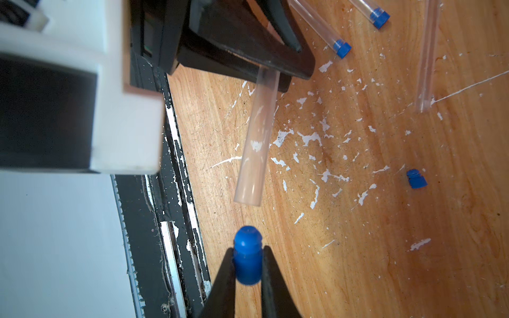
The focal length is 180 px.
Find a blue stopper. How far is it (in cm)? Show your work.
Pixel: (248, 250)
Edges: (233, 255), (262, 255)
Span in the image = 262 - 233 = 29 px
True span ≈ 1.4 cm
Depth = focal length * true span / span in the image = 180 * 1.4 / 29 = 8.7 cm
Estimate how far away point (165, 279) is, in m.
0.274
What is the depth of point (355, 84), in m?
0.243
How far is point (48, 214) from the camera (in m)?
0.298
